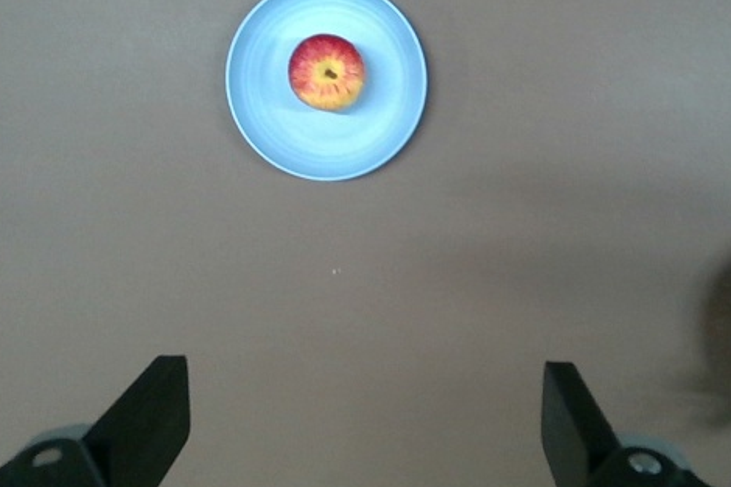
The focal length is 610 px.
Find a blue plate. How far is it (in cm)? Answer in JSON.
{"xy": [318, 145], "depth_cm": 62.0}
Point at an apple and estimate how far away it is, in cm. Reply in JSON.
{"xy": [325, 61], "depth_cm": 55.2}
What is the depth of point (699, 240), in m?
0.647
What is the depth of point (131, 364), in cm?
65.5
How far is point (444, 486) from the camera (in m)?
0.675
